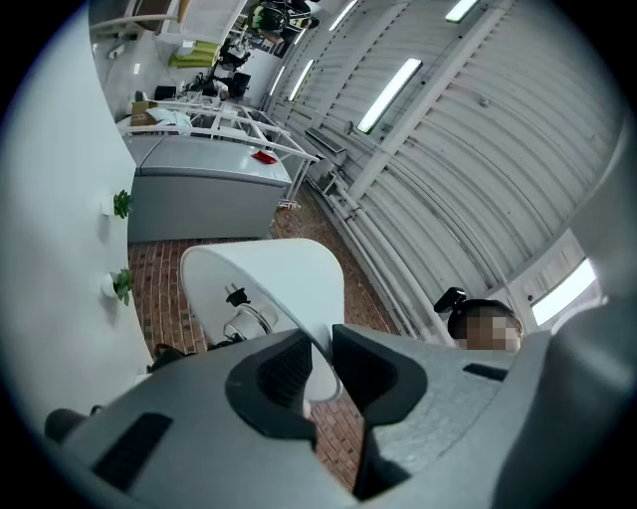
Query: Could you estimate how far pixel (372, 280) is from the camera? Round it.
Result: 173 centimeters
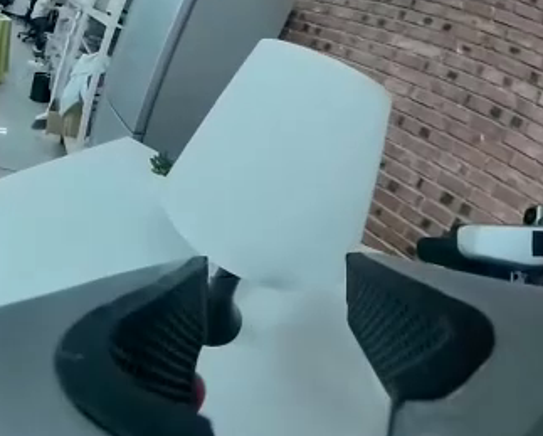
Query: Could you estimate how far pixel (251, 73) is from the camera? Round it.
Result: 19 centimeters
